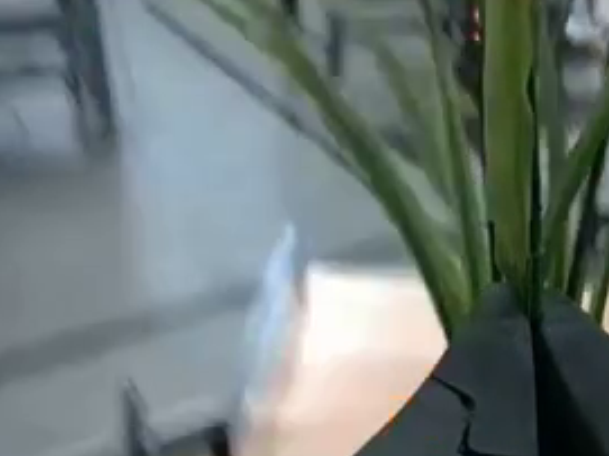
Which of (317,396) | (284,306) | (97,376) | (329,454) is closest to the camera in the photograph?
(329,454)

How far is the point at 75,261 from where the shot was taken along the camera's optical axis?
2.70 m

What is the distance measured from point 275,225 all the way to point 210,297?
0.50 m

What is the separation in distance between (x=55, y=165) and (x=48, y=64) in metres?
0.44

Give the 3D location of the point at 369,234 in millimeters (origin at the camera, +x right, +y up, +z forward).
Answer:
(255, -25, 2774)

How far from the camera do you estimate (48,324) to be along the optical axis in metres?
2.39

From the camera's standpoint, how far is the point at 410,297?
55.4 cm

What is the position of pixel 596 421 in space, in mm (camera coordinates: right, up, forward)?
(27, -18, 64)

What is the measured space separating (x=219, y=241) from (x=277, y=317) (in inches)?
89.57

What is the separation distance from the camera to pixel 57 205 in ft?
10.11

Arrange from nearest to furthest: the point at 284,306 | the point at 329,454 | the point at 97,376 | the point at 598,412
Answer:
the point at 598,412 < the point at 329,454 < the point at 284,306 < the point at 97,376

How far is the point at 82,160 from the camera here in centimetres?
345.0

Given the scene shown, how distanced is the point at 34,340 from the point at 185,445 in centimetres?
183.7

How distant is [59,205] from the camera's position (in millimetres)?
3082

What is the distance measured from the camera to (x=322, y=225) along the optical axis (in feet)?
9.34

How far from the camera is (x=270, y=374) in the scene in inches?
18.73

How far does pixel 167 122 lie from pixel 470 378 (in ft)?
12.70

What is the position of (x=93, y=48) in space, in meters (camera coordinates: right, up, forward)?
(-0.853, 0.755, 3.260)

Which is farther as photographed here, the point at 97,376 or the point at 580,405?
the point at 97,376

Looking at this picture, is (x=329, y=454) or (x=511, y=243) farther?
(x=329, y=454)

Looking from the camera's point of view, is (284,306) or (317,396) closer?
(317,396)

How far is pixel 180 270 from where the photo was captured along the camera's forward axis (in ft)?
8.57

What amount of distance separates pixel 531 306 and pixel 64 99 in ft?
11.49
